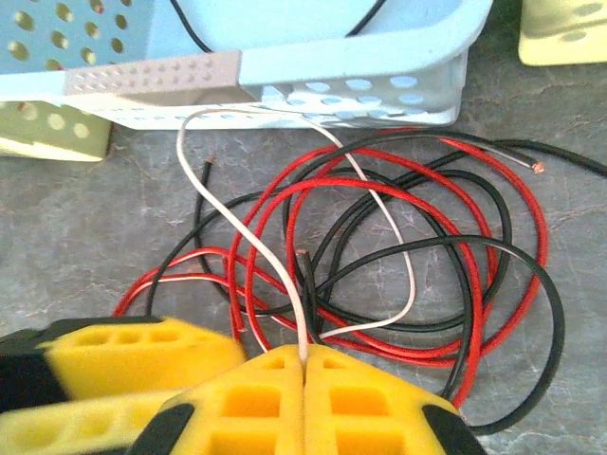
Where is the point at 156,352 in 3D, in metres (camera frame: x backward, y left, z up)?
(-0.125, 0.051, -0.043)

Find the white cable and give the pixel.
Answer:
[276,262]

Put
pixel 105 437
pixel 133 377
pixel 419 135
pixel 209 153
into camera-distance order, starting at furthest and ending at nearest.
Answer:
1. pixel 209 153
2. pixel 419 135
3. pixel 133 377
4. pixel 105 437

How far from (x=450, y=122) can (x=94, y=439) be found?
15.8 centimetres

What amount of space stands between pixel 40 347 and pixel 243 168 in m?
0.120

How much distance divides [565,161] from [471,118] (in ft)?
0.130

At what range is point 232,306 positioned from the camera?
0.583 ft

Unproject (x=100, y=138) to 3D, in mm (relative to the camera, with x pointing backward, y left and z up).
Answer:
(-238, 134, 55)

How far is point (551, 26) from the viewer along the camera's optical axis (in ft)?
0.393

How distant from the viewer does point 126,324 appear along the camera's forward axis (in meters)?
0.138

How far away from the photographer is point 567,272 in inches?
5.48

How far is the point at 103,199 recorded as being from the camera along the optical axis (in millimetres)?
242

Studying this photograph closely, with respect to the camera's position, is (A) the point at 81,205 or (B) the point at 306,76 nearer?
(B) the point at 306,76

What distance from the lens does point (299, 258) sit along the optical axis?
0.595ft

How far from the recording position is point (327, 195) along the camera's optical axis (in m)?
0.181

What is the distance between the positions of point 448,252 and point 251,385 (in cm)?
10.9

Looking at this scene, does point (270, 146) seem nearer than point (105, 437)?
No

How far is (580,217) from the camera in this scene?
0.139 metres
